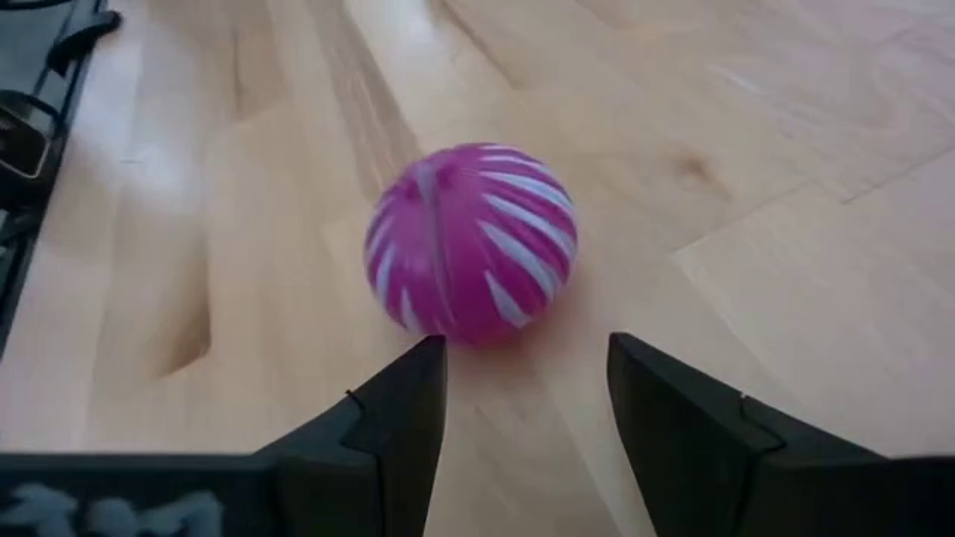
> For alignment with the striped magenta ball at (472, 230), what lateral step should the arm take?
1.2 centimeters to the left
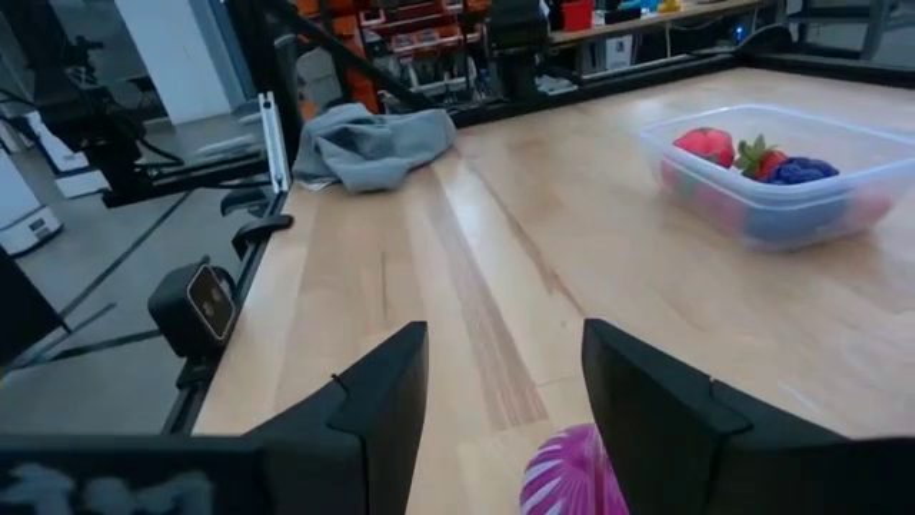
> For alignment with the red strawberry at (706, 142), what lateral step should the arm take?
18.6 centimeters to the right
